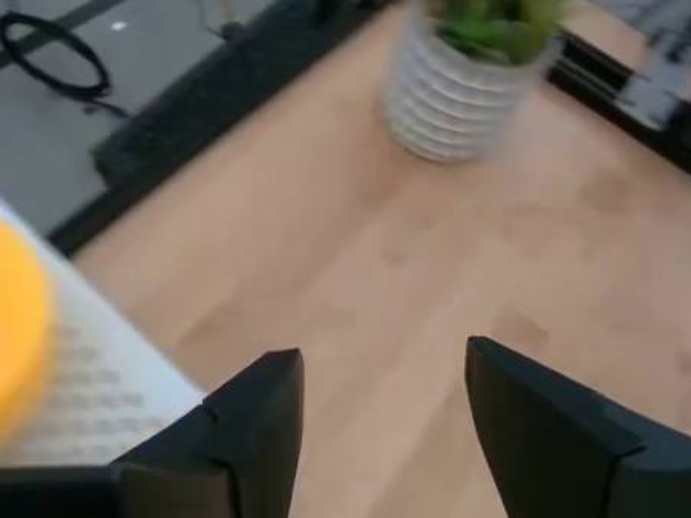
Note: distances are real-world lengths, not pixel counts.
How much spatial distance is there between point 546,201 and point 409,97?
0.591 feet

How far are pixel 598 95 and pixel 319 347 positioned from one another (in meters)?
0.448

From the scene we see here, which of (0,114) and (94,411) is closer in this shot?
(94,411)

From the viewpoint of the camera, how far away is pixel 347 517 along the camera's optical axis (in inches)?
13.49

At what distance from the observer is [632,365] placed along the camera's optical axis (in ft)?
1.452

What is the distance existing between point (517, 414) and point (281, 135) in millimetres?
437

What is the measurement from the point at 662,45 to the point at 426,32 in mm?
404

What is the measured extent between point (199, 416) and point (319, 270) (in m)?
0.356

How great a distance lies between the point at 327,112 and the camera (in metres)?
0.509

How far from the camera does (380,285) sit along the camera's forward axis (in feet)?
1.414

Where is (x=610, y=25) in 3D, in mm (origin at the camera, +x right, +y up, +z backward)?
(351, 310, -667)

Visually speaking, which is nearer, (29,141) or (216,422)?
(216,422)

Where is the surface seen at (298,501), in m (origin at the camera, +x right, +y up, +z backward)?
(-0.033, -0.170, -0.341)

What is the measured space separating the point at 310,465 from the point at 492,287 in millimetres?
223

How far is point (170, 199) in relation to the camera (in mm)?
430

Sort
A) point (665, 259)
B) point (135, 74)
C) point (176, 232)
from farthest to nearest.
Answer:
point (135, 74)
point (665, 259)
point (176, 232)

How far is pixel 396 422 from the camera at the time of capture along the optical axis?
1.246 feet

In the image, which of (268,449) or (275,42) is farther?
(275,42)

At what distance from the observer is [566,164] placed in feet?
1.771

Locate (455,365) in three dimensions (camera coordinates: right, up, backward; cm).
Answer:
(9.1, -8.8, -41.0)

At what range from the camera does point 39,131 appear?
1432 mm

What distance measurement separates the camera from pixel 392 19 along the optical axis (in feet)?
1.950

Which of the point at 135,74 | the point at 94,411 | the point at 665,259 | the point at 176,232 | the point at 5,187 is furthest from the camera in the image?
the point at 135,74
